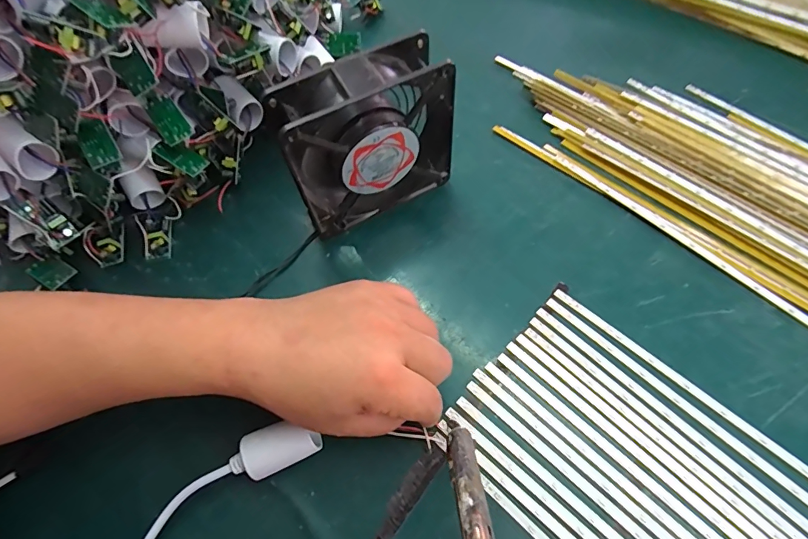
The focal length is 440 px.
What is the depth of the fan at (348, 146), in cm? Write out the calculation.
Endpoints: (281, 149), (455, 75)
Physical span: about 13.9 cm
Span in pixels = sqrt((455 - 281)^2 + (149 - 75)^2) = 189 px
Distance from the camera = focal length * physical span / span in pixels = 440 * 13.9 / 189 = 32.4 cm
